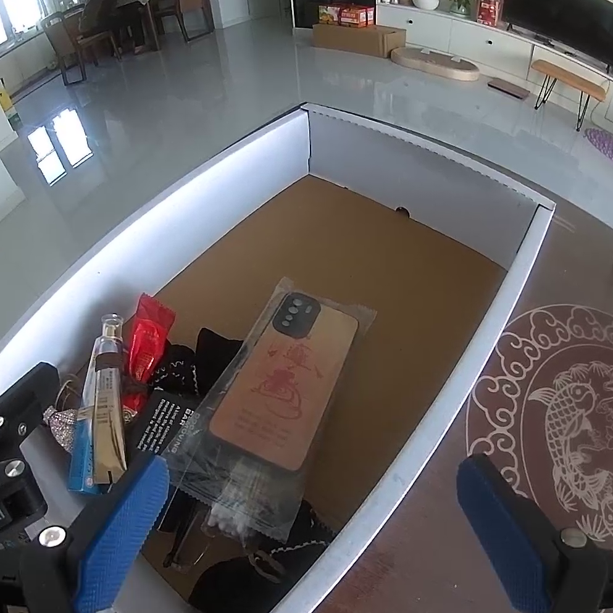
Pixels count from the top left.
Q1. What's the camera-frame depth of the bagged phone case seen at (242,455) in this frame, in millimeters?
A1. roughly 263 millimeters

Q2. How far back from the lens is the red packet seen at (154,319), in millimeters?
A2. roughly 308 millimeters

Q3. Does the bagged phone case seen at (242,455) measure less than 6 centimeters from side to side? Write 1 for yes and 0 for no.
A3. 0

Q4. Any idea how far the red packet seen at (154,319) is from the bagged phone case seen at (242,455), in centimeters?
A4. roughly 14.1 centimeters

